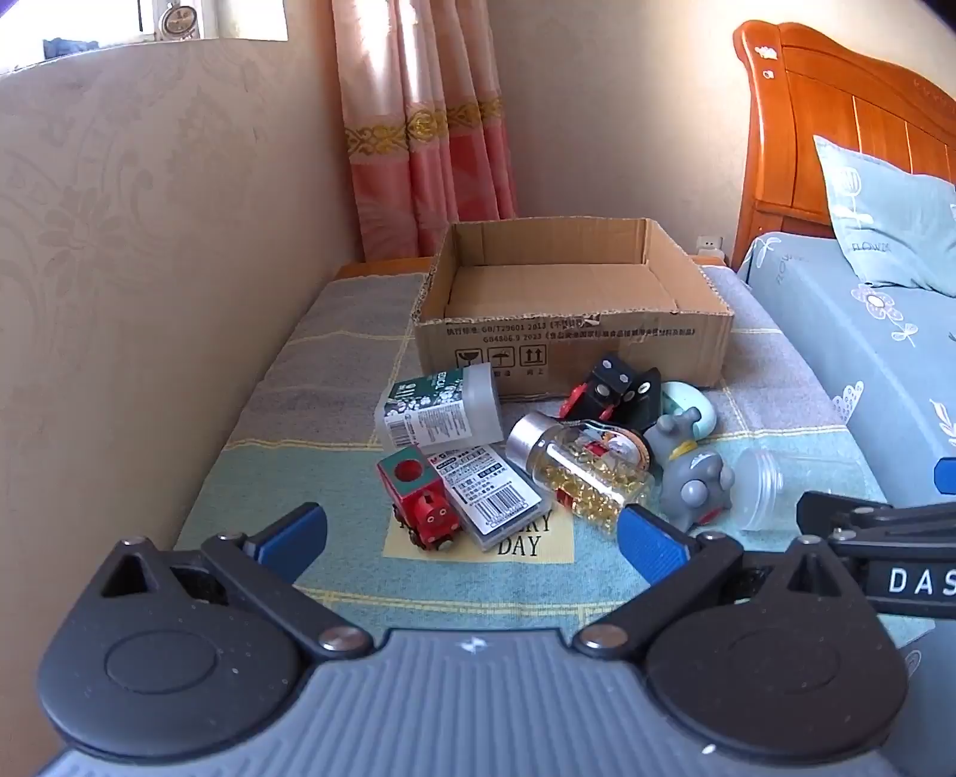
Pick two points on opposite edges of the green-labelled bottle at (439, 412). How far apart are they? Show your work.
Physical size ≈ 8.4 cm
Endpoints: (376, 426), (498, 401)
Size in pixels = sqrt((498 - 376)^2 + (426 - 401)^2) = 125 px
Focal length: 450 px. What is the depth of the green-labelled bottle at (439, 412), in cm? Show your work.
Distance = focal length * physical size / size in pixels = 450 * 8.4 / 125 = 30.2 cm
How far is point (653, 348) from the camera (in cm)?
32.3
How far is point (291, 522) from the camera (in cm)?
11.0
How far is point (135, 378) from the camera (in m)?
0.264
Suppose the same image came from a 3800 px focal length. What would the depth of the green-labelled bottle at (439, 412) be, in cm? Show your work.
Distance = focal length * physical size / size in pixels = 3800 * 8.4 / 125 = 255.4 cm
